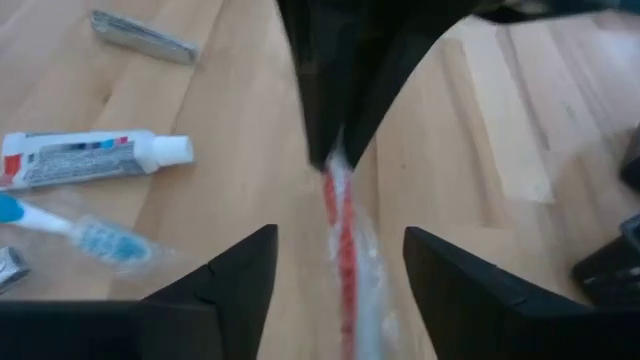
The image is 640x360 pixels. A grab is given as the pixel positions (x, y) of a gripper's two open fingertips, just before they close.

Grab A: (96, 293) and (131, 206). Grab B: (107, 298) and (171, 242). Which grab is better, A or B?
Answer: A

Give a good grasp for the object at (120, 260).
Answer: [[99, 286], [135, 214]]

